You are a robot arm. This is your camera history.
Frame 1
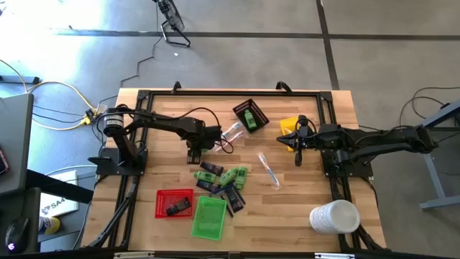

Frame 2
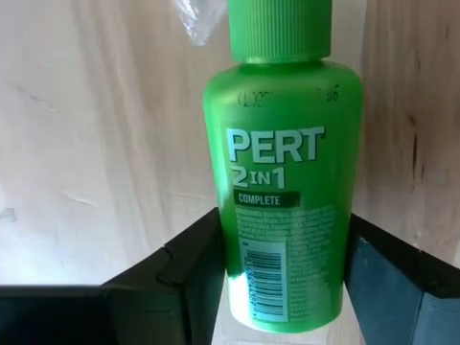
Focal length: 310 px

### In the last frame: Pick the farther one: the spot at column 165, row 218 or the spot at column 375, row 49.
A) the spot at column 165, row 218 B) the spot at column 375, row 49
A) the spot at column 165, row 218

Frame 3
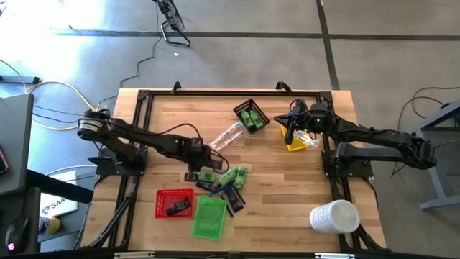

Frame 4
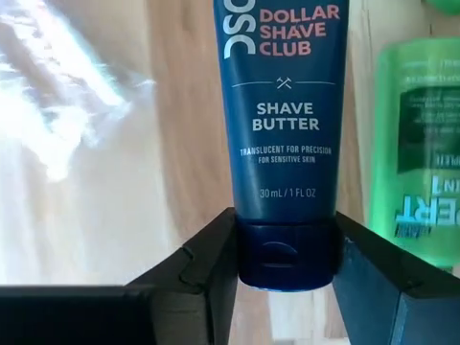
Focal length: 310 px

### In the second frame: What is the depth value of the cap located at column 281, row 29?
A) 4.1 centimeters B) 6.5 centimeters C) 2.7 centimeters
B) 6.5 centimeters

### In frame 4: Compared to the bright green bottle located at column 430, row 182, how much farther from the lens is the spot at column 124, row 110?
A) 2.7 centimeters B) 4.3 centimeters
B) 4.3 centimeters

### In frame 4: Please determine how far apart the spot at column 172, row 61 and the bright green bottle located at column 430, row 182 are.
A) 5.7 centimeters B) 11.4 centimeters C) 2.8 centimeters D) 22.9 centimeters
B) 11.4 centimeters

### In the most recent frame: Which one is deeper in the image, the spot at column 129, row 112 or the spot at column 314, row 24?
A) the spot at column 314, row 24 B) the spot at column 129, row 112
B) the spot at column 129, row 112

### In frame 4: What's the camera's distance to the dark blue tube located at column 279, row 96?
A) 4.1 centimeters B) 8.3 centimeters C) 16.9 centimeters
B) 8.3 centimeters

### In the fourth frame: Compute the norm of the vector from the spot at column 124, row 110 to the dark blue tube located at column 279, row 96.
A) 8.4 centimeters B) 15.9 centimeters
A) 8.4 centimeters

